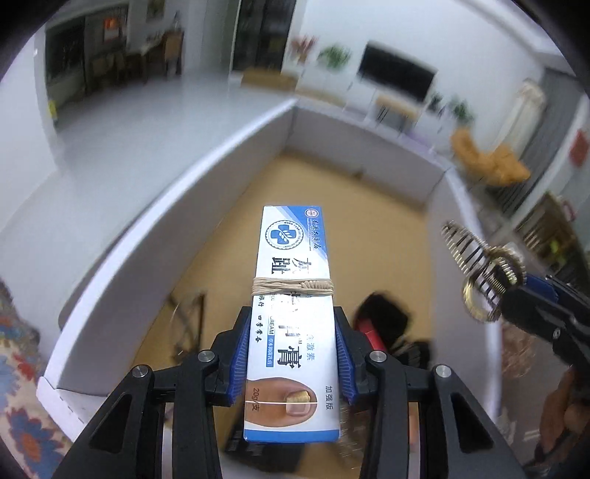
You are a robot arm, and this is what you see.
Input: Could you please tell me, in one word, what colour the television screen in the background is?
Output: Black
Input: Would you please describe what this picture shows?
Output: A black gripper holds a slim printed package above a large open box containing a few items, with a bright living room in the background.
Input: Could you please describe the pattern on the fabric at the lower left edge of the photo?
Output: It has a colourful floral pattern with red and blue flowers.
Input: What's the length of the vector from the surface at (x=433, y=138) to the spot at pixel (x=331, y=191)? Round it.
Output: 111 inches
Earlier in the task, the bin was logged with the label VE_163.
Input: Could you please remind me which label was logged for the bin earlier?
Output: The label was VE_163.
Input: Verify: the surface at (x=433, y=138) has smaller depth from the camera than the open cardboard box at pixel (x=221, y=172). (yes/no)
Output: no
